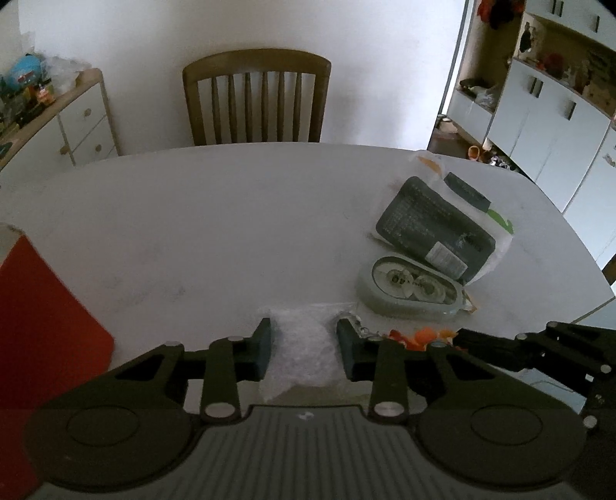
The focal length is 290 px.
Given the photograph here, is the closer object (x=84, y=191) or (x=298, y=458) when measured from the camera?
(x=298, y=458)

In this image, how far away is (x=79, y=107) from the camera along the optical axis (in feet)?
1.815

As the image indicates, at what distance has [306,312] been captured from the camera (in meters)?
0.148

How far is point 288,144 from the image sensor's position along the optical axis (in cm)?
33.6

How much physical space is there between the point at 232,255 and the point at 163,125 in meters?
0.904

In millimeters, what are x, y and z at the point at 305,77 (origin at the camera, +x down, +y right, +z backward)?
(-554, 2, -770)

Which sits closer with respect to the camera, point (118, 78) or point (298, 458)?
point (298, 458)

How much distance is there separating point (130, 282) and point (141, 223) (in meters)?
0.067

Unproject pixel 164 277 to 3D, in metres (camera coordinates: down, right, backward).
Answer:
(0.017, -0.107, -0.201)

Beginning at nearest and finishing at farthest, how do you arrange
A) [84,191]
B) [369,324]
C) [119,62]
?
1. [369,324]
2. [84,191]
3. [119,62]

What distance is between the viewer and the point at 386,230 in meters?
0.226

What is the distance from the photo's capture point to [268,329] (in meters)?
0.131

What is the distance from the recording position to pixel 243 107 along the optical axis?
82.5 centimetres

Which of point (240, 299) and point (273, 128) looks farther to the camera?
point (273, 128)

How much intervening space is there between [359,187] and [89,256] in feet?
0.891

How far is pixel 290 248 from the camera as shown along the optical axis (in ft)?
0.750

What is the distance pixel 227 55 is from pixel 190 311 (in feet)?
2.641

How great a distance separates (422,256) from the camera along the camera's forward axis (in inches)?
8.42

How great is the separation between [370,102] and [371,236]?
2.980ft

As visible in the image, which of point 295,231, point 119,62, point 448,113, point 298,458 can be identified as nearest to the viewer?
point 298,458

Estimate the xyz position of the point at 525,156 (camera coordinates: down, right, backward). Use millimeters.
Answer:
(-740, 1643, -1584)

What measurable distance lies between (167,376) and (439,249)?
0.664 feet

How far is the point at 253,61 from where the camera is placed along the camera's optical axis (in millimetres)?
705
